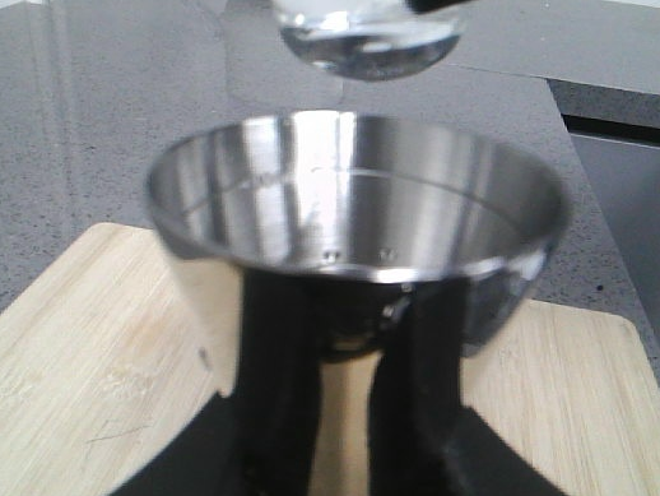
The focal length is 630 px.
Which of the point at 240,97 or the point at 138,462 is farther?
the point at 240,97

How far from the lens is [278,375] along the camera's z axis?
73 millimetres

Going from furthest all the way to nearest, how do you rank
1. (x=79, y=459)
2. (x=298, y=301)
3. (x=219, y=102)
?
(x=219, y=102) > (x=79, y=459) > (x=298, y=301)

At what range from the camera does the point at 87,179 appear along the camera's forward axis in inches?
16.09

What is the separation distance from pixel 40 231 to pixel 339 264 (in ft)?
0.886

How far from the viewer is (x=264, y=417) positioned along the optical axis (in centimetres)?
7.9

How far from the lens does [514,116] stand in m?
0.592

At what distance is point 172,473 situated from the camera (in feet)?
0.239

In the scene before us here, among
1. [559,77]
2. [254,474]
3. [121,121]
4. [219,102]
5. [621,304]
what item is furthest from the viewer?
[559,77]

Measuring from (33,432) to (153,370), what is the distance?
46 mm

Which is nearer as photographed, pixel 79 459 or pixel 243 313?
pixel 243 313

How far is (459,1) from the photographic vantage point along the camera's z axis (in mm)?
107

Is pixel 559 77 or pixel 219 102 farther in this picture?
pixel 559 77

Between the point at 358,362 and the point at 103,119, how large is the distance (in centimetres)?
47.2

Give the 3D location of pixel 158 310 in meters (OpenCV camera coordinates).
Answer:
(-0.075, 0.027, 0.280)

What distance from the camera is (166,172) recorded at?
0.396 ft

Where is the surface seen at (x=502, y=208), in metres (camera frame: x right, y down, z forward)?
(0.036, -0.008, 0.131)

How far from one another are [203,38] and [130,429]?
56.8 cm

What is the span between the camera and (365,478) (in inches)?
3.29

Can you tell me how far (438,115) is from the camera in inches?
22.62

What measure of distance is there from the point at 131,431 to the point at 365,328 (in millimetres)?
187

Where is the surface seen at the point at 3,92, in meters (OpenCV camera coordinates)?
(-0.267, -0.127, 0.513)

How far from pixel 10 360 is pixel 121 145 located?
9.36 inches
